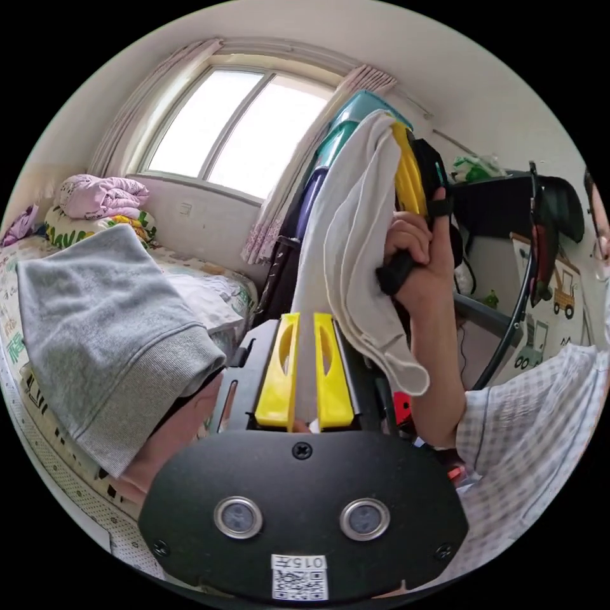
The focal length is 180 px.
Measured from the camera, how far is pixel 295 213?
1037 millimetres

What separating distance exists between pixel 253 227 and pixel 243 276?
14.68 inches

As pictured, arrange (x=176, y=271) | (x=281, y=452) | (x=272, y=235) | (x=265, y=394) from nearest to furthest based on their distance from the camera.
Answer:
(x=281, y=452)
(x=265, y=394)
(x=176, y=271)
(x=272, y=235)

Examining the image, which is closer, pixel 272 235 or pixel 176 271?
pixel 176 271

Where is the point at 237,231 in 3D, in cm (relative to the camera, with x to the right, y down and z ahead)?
(-51.7, -59.0, 120.5)

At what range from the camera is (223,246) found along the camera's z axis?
1.229 metres

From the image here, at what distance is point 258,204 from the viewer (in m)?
1.176

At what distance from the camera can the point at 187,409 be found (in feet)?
0.665

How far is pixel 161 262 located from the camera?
0.822m

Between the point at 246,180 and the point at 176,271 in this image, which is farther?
the point at 246,180

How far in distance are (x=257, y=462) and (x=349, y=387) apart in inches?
1.87

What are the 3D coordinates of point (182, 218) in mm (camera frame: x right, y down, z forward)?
(-961, -704, 1067)

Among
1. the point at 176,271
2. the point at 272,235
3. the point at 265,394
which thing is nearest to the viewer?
the point at 265,394

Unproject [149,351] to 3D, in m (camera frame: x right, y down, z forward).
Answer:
(-0.167, 0.044, 0.142)

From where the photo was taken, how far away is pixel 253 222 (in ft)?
3.934

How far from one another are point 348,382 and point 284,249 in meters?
0.705

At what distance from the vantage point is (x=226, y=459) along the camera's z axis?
41 millimetres

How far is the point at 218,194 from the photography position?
1082 mm

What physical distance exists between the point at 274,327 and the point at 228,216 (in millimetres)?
1390

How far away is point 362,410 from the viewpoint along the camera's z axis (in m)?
0.062

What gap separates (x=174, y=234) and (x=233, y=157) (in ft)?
2.703

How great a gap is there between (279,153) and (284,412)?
5.715ft

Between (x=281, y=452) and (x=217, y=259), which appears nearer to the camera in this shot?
(x=281, y=452)
